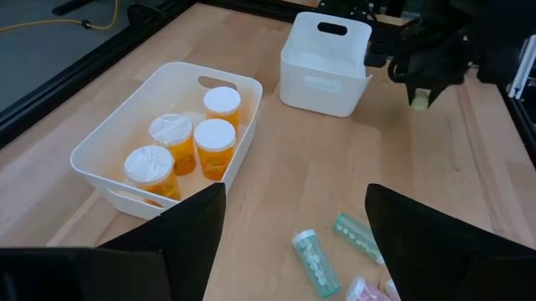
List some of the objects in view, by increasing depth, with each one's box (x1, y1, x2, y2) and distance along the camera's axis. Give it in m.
- orange pill bottle: [124, 145, 181, 207], 0.257 m
- orange pill bottle: [149, 114, 196, 176], 0.292 m
- orange pill bottle: [194, 119, 236, 181], 0.292 m
- orange pill bottle: [204, 86, 241, 132], 0.330 m
- white plastic bin: [70, 62, 262, 219], 0.375 m
- white plastic bin: [280, 13, 372, 117], 0.542 m

